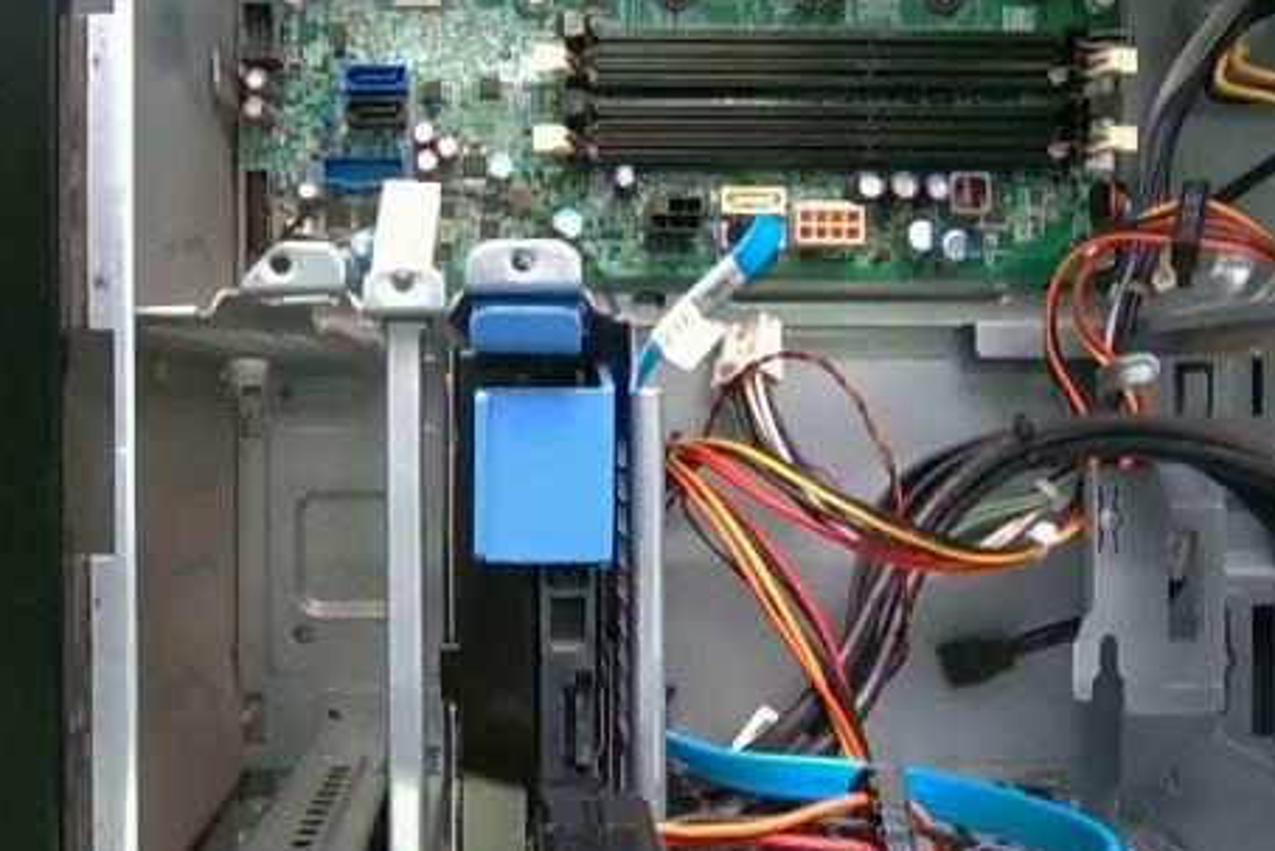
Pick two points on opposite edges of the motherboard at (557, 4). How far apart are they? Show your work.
Physical span ≈ 24.1 cm
Endpoints: (242, 4), (1119, 4)
Apparent span = 1119 - 242 = 877 px
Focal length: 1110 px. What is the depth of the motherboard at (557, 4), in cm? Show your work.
Depth = focal length × physical span / apparent span = 1110 × 24.1 / 877 = 30.5 cm
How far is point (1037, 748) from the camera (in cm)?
32.4
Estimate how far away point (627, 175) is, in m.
0.29
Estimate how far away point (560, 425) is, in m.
0.17
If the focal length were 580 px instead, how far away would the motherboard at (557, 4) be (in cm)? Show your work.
Depth = focal length × physical span / apparent span = 580 × 24.1 / 877 = 15.9 cm
